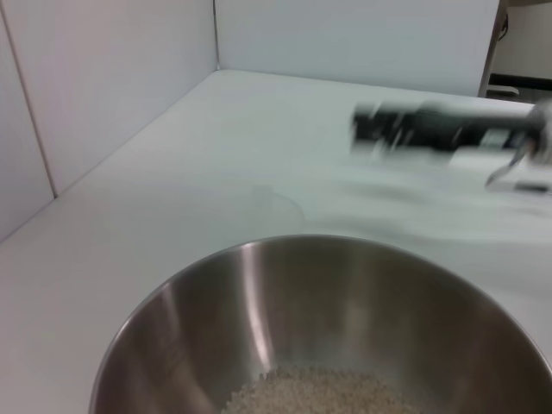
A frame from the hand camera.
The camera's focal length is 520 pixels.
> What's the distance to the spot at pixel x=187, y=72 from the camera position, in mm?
750 millimetres
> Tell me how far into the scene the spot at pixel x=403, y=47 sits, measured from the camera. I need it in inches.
29.0 inches
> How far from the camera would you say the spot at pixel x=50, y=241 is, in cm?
48.9 centimetres
